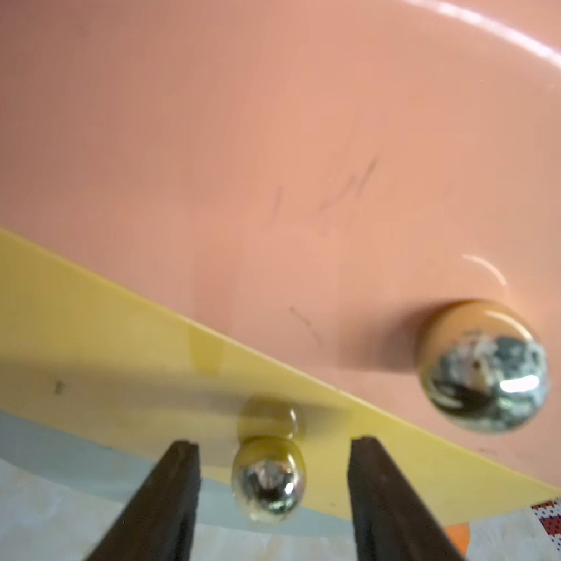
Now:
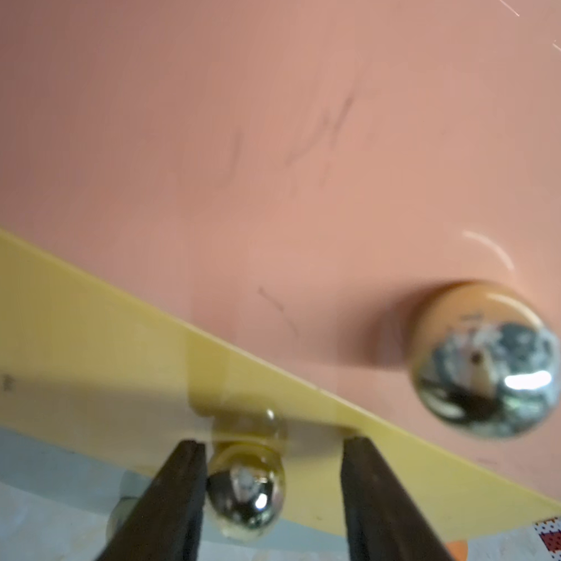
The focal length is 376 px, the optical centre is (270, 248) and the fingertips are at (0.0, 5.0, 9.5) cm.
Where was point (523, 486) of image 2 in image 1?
[519, 472]
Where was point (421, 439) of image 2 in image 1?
[428, 432]
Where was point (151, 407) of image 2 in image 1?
[183, 406]
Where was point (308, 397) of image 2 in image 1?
[326, 397]
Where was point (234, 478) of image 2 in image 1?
[261, 469]
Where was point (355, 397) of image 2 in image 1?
[369, 396]
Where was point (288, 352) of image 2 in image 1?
[312, 359]
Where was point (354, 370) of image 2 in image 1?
[370, 373]
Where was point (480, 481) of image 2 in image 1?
[480, 468]
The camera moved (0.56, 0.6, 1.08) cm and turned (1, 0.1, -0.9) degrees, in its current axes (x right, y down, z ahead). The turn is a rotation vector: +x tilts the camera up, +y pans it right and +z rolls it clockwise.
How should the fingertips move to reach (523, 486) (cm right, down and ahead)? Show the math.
In image 1: (519, 472)
Lens distortion: small
Without the rotation = (519, 472) rotated by (-1, -0.1, 0.9) degrees = (517, 485)
Shift in x = 517 − 523 = -6 px, too small to triangulate
Estimated depth ≈ 10.9 cm
Right of the camera ≈ 7.3 cm
Down from the camera ≈ 6.5 cm
Offset = (right, down, depth) − fingertips = (7.3, 6.5, 10.9) − (0.0, 5.0, 9.5) = (7.3, 1.5, 1.4) cm
Between the fingers? no
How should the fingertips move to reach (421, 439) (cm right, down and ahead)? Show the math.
In image 1: (428, 432)
Lens distortion: small
Without the rotation = (428, 432) rotated by (-1, -0.1, 0.9) degrees = (426, 443)
Shift in x = 426 − 421 = 5 px, too small to triangulate
Estimated depth ≈ 9.4 cm
Right of the camera ≈ 3.8 cm
Down from the camera ≈ 4.5 cm
Offset = (right, down, depth) − fingertips = (3.8, 4.5, 9.4) − (0.0, 5.0, 9.5) = (3.8, -0.5, -0.1) cm
Between the fingers? maybe
